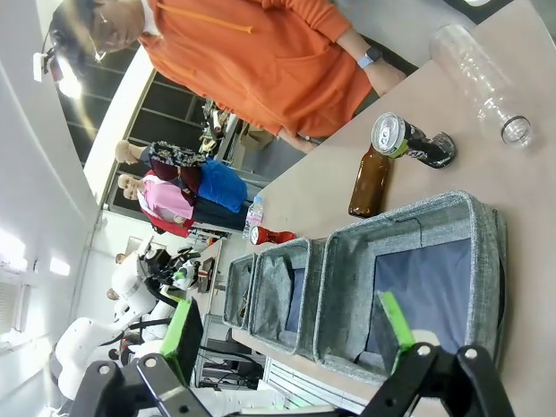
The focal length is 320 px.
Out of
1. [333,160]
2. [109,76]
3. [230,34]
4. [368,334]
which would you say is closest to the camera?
[368,334]

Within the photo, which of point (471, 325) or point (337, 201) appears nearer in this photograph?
point (471, 325)

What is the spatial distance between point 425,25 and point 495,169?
1.86 m

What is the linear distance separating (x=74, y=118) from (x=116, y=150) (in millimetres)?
3675

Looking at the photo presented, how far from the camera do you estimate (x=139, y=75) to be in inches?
210.06

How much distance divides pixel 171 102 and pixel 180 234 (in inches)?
138.04

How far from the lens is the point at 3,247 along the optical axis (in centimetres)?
206.4

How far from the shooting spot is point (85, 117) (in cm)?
485.6

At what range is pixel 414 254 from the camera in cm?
45.0

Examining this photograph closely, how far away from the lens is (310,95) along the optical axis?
79.6 cm

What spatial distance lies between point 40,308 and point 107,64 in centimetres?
429.1

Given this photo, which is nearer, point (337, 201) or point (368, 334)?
point (368, 334)

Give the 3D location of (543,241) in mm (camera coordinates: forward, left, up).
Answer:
(271, -291, -34)

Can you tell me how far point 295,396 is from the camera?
2.913ft

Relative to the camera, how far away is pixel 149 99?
557.1 centimetres

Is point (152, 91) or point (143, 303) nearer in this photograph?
point (143, 303)

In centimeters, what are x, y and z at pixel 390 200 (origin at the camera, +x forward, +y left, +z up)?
(55.1, -19.9, 1.5)

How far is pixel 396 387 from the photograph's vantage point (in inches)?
3.20

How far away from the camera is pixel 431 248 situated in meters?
0.42

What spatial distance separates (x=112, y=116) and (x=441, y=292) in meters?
5.99

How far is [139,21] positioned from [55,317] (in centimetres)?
451.0

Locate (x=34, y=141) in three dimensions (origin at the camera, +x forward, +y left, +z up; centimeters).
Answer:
(235.9, 223.9, 63.5)

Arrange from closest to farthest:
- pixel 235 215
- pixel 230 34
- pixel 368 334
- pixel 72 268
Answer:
pixel 368 334 < pixel 230 34 < pixel 235 215 < pixel 72 268
